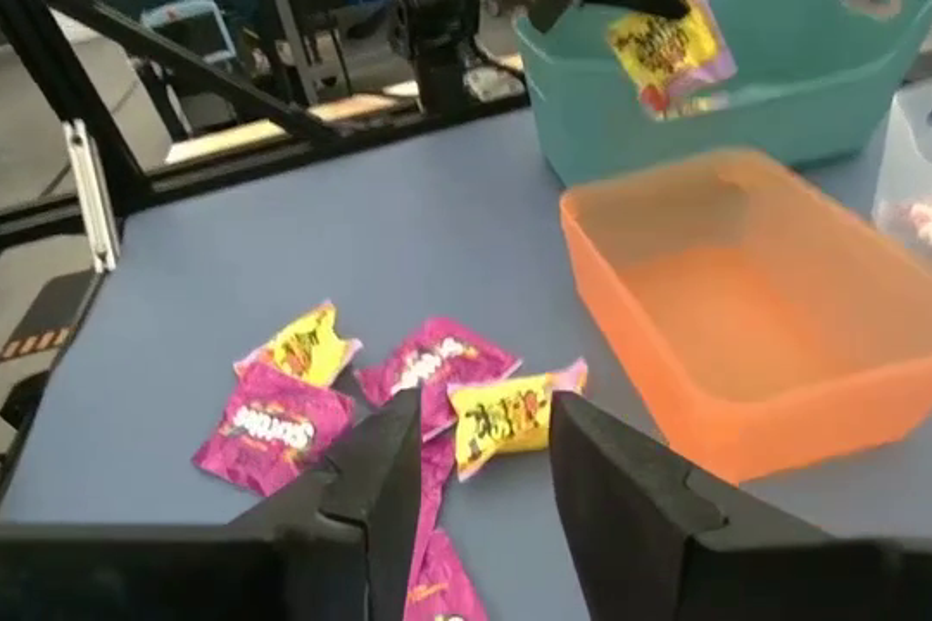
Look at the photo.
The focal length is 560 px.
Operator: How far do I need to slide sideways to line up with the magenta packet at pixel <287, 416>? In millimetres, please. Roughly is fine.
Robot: 98mm left
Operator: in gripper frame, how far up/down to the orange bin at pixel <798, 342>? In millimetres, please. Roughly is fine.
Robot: 68mm down
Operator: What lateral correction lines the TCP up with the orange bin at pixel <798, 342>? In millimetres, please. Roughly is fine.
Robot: 187mm right
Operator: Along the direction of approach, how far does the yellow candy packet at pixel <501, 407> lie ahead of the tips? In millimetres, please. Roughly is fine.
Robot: 157mm
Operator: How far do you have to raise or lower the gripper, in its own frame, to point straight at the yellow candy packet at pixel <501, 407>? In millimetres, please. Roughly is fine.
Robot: 91mm down
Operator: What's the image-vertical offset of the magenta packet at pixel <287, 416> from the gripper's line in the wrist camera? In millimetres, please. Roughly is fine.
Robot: 113mm down
